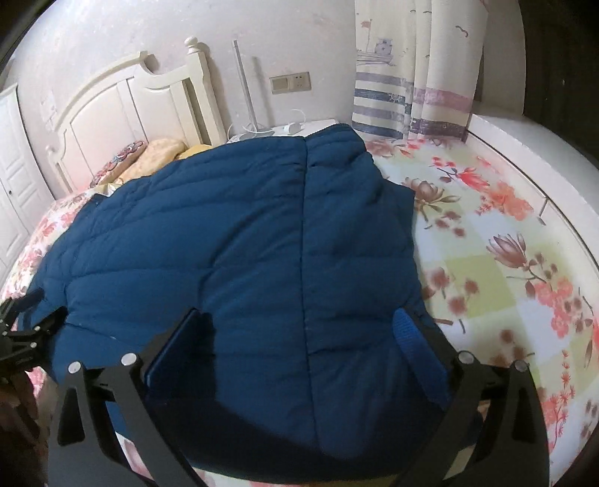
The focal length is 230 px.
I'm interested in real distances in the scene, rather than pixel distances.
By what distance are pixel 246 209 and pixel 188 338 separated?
91mm

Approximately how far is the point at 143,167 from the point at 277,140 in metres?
0.85

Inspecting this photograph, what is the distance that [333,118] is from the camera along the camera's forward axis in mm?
949

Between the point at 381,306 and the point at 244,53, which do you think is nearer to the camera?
the point at 381,306

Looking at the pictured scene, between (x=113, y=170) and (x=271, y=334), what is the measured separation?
1066mm

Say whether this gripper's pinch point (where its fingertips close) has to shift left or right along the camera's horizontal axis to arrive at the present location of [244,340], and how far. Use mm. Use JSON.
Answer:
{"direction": "left", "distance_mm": 26}

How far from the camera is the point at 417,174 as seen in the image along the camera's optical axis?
26.2 centimetres

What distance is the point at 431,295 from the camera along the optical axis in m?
0.15

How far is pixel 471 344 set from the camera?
0.11 metres

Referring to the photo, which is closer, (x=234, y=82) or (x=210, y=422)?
(x=210, y=422)

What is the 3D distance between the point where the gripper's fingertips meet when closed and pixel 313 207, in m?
0.07

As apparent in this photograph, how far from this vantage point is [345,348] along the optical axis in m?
0.09

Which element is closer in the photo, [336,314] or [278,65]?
[336,314]

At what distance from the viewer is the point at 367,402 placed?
0.250 feet

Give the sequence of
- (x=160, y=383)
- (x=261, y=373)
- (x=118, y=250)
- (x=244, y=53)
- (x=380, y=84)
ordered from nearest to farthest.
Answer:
(x=160, y=383) < (x=261, y=373) < (x=118, y=250) < (x=380, y=84) < (x=244, y=53)

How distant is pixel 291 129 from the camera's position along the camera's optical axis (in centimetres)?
83.0

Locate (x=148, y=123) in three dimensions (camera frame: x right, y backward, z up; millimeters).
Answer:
(-788, -894, 643)

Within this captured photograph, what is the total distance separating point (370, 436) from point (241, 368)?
6.3 centimetres

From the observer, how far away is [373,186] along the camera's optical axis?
0.508ft

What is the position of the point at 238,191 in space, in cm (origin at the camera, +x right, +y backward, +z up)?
(-4.6, -16.7, 4.2)

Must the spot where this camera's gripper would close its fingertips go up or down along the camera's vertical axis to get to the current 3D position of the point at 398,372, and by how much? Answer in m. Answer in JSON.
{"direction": "down", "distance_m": 0.019}

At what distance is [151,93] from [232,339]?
1251 millimetres

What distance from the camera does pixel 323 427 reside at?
71 mm

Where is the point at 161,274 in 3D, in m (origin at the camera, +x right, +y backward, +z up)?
(-0.085, -0.124, -0.017)

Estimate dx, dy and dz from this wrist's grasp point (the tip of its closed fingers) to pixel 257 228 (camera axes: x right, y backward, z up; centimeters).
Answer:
(-2.6, -0.8, 4.8)

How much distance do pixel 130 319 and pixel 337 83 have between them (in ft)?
3.56

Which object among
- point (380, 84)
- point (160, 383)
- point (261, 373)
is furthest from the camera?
point (380, 84)
